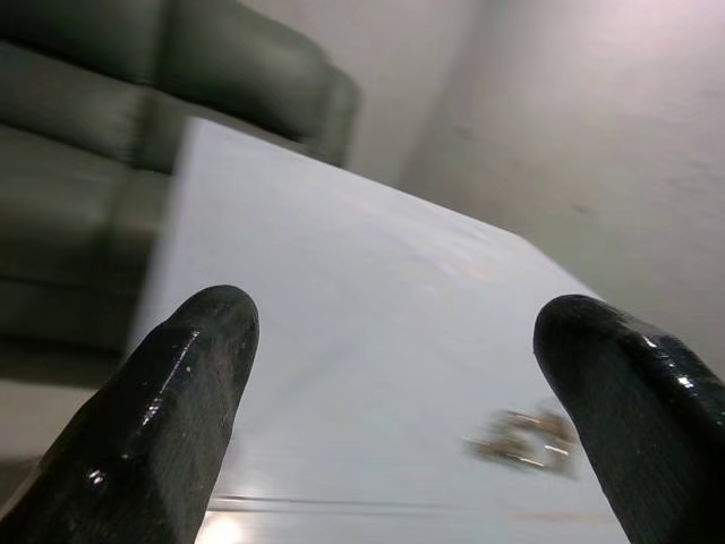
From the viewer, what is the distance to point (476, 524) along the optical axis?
0.687ft

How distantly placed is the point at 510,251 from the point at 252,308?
792mm

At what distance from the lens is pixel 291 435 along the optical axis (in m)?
0.211

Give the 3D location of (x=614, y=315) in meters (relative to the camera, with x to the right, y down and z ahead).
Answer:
(0.044, 0.008, 0.083)

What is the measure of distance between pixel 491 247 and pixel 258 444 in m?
0.663

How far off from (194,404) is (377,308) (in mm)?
316

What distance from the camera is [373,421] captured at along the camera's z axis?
24.6cm

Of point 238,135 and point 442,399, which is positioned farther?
point 238,135

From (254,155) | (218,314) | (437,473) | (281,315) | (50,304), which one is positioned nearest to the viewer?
(218,314)

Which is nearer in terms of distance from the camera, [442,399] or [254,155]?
[442,399]

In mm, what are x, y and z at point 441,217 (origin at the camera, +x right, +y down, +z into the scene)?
(136, -98, 849)

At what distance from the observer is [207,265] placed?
1.071 ft

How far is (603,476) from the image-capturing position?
0.080m

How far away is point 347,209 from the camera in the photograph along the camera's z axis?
0.653 meters

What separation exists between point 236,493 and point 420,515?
0.082 meters

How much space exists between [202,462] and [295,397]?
16.8 cm

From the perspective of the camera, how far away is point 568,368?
90 millimetres

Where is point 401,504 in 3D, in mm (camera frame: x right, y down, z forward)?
(15, 103, 202)

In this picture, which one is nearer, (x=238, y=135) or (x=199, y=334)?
(x=199, y=334)

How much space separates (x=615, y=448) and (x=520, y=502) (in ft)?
0.610

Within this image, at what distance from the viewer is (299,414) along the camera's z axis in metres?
0.227

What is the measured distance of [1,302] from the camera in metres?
0.938

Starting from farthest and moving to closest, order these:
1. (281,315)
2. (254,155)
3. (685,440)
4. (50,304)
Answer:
1. (50,304)
2. (254,155)
3. (281,315)
4. (685,440)
